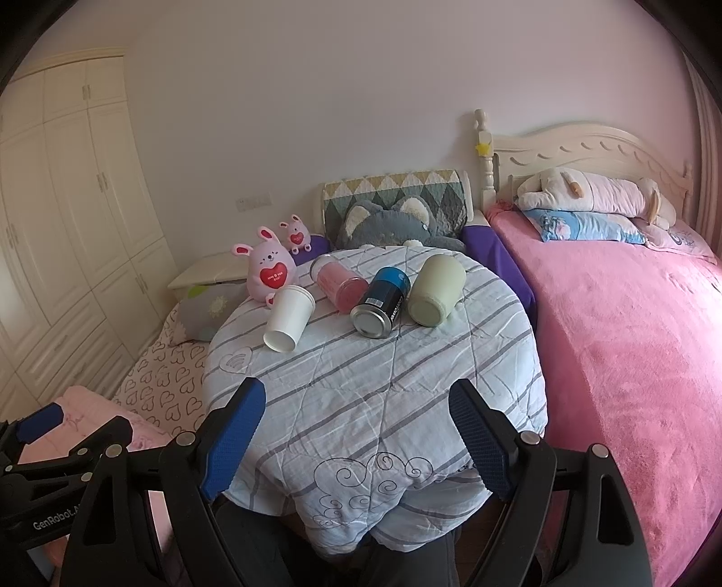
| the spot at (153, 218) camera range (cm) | 170.6 |
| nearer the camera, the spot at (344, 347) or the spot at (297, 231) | spot at (344, 347) |
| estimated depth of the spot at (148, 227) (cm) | 166.3 |
